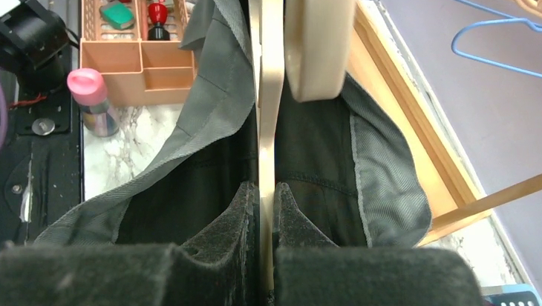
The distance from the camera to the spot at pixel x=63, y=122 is 20.1 inches.
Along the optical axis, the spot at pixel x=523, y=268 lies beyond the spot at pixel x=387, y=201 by 15.8 inches.
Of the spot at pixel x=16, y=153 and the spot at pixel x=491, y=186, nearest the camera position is the spot at pixel x=16, y=153.
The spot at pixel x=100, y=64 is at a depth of 20.6 inches.
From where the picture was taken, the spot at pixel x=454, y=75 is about 27.7 inches away.
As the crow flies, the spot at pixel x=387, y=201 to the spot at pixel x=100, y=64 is 20.0 inches.
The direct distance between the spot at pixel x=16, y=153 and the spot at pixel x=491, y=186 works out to 33.7 inches.
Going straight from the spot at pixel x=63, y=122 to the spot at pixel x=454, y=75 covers 30.5 inches.
